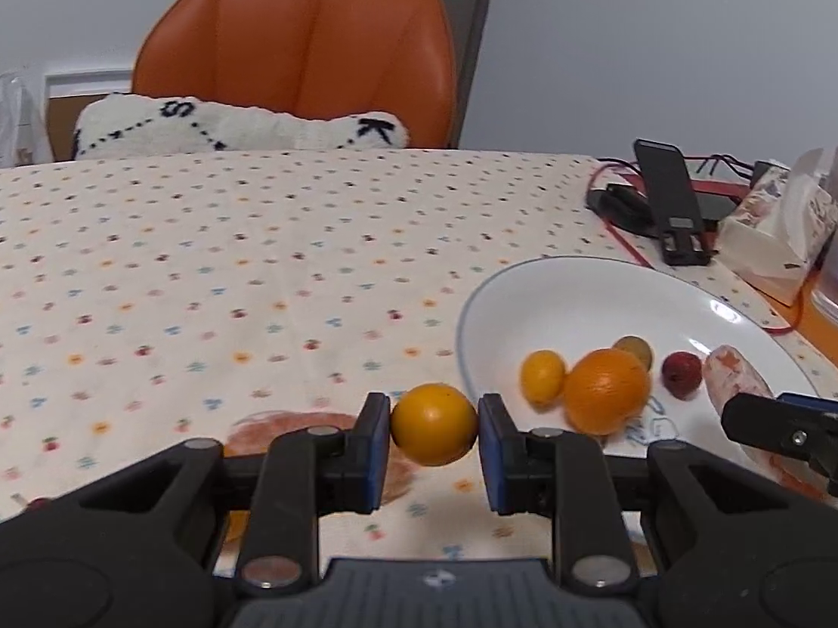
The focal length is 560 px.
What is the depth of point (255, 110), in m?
0.713
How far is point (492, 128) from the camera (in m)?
1.769
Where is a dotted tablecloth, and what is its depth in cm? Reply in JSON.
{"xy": [140, 283], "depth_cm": 29.8}
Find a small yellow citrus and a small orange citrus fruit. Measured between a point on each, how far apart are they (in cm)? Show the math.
Small yellow citrus: pixel (542, 376), depth ≈ 26.1 cm
Small orange citrus fruit: pixel (433, 423), depth ≈ 14.1 cm
Gap in the image plane ≈ 5.1 cm
Depth gap = 26.1 - 14.1 = 12.0 cm
Straight-line distance = sqrt(gap in the image plane^2 + depth gap^2) = sqrt(5.1^2 + 12.0^2) = 13.0 cm
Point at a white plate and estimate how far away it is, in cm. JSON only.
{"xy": [595, 298], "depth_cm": 32.8}
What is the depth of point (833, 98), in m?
0.749
